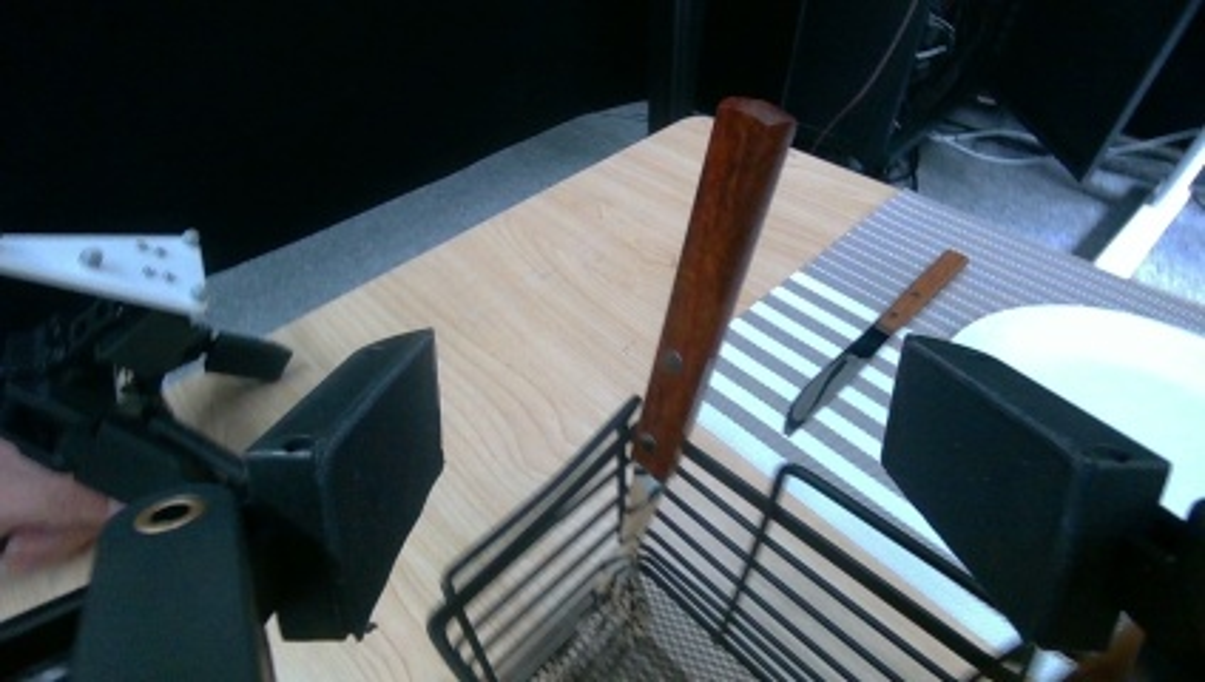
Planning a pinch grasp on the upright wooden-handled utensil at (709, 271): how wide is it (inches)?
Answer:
0.6 inches
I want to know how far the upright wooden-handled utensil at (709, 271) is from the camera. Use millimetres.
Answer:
138 millimetres
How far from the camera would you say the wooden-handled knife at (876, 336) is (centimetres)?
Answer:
37.4 centimetres
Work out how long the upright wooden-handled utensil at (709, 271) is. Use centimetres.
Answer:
9.6 centimetres
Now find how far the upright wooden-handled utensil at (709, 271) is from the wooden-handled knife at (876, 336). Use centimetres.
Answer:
27.7 centimetres
